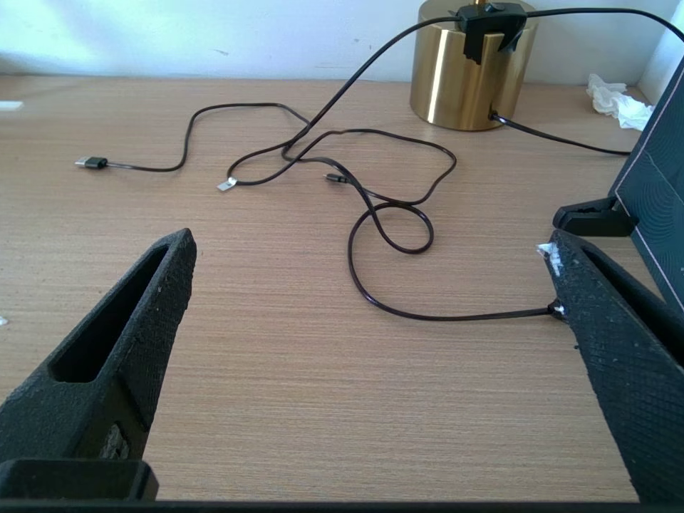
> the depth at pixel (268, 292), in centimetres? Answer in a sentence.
From the viewpoint of this photo, pixel (268, 292) is 35.7 cm away.
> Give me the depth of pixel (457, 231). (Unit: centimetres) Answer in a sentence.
The camera sees pixel (457, 231) at a depth of 40.7 cm.
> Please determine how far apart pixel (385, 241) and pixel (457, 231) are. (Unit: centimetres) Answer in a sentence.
A string stretched from pixel (385, 241) to pixel (457, 231) would measure 6.5 cm.
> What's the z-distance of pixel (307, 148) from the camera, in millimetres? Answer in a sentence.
Pixel (307, 148) lies at roughly 489 mm from the camera.
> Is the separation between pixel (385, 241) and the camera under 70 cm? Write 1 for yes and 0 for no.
1
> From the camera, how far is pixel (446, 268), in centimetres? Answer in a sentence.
In this image, the depth of pixel (446, 268) is roughly 37.8 cm.
